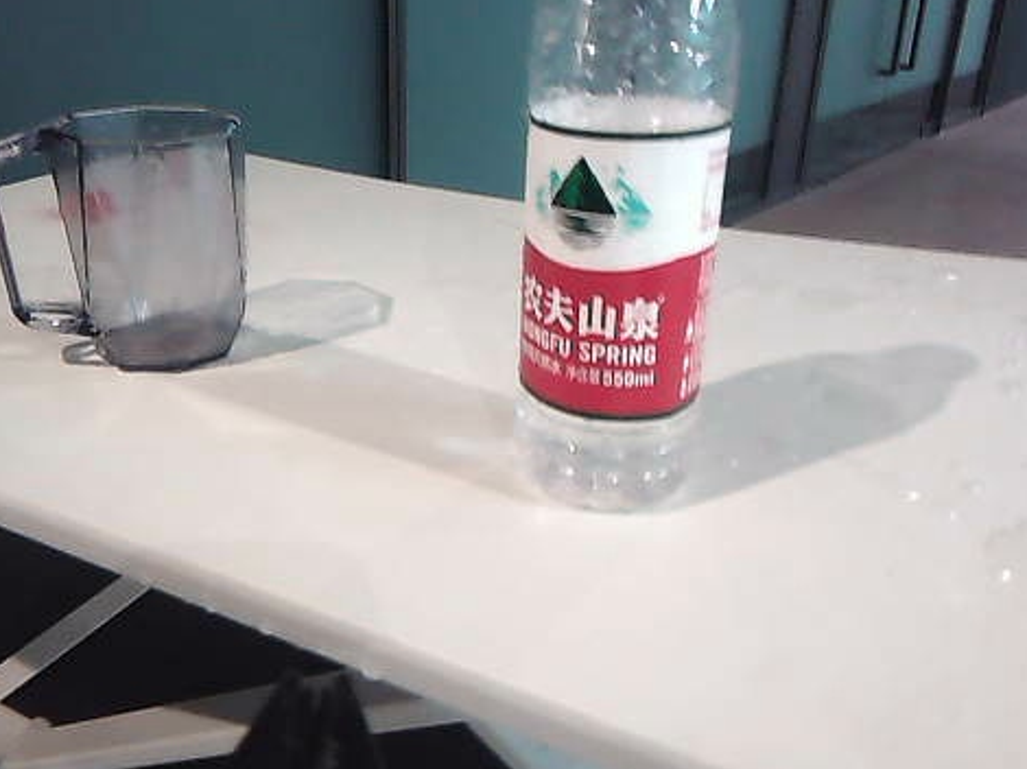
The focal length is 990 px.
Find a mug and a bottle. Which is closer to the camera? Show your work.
Mug: at (149, 234), depth: about 40.4 cm
Bottle: at (626, 180), depth: about 28.6 cm
Depths: 28.6 < 40.4
Closer: bottle
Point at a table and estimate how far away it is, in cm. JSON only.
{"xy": [934, 531], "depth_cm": 32.4}
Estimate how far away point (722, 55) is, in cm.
28.5
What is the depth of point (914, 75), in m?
4.12
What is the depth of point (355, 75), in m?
1.96
